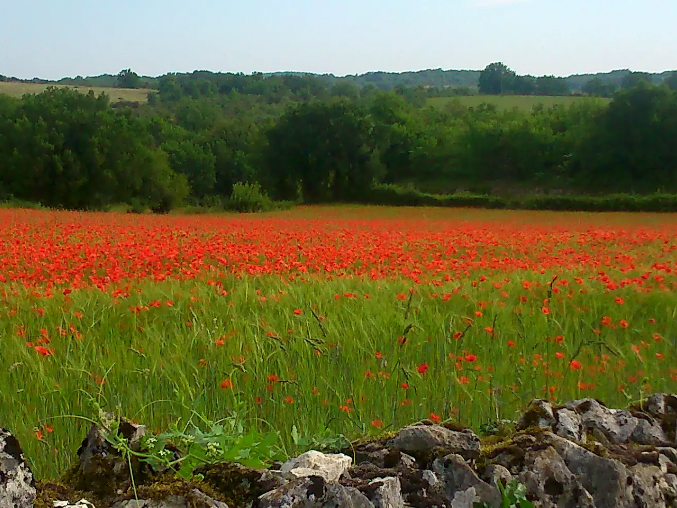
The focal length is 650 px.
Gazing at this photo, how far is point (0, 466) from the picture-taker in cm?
140

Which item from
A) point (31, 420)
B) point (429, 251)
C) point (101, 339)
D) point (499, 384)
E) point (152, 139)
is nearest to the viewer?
point (31, 420)

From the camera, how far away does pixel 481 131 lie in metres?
58.5

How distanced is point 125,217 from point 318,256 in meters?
20.0

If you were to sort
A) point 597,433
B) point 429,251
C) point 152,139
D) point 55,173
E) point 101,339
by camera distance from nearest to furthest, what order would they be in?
point 597,433, point 101,339, point 429,251, point 55,173, point 152,139

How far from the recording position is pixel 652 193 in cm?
4507

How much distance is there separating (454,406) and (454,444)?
146cm

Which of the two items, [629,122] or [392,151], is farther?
[392,151]

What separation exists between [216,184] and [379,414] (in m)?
76.8

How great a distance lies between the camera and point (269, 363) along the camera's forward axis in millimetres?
3696

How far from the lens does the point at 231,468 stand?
1.67m

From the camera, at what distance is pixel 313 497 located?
4.90ft

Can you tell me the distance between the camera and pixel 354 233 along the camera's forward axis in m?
19.2

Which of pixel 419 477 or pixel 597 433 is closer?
pixel 419 477

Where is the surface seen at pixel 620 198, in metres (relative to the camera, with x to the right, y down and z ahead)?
(18.56, -3.66, 43.92)

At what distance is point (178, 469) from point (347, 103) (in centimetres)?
6238

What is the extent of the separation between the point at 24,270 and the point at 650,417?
22.7 feet

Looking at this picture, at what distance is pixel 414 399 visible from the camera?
330 cm

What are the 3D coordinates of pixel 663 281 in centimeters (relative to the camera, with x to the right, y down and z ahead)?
(365, 31, 753)

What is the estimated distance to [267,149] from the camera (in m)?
63.5

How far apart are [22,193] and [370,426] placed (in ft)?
164

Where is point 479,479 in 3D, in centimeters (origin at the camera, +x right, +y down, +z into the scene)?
(37, 60, 174)

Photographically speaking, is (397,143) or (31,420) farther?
(397,143)
